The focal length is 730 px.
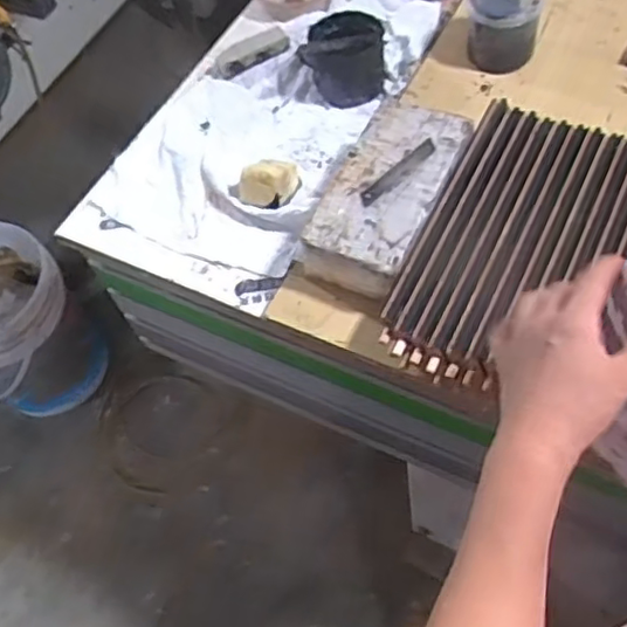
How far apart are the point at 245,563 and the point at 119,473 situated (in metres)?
0.371

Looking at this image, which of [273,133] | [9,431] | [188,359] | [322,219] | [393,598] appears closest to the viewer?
[322,219]

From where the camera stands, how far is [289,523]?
147.5 cm

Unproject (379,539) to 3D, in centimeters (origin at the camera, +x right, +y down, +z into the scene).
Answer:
(13.1, 44.7, 142.2)

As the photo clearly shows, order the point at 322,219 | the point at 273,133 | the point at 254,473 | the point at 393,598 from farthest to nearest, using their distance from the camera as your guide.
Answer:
the point at 254,473 > the point at 393,598 > the point at 273,133 > the point at 322,219

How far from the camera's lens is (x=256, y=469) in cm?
153.2

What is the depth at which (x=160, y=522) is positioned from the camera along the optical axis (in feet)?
5.090

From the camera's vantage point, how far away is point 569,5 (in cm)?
90.9

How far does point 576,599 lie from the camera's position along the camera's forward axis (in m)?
1.322

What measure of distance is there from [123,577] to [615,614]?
3.175ft

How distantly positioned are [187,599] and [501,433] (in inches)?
46.82

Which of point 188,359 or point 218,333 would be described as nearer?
point 218,333

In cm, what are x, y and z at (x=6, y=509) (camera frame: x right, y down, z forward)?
(-67.8, 43.3, 161.0)

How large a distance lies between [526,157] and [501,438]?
0.375 meters

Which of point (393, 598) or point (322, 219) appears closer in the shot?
point (322, 219)

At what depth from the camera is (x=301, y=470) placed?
149.8 cm

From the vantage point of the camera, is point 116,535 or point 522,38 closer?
point 522,38

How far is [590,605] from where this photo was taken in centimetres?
132.1

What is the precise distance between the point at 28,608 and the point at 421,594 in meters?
0.799

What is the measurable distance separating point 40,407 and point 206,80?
1056mm

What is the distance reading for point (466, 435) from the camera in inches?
29.95

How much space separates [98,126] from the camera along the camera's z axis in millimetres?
1979

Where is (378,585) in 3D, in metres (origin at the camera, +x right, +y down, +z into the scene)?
(0.126, 0.528, 1.392)
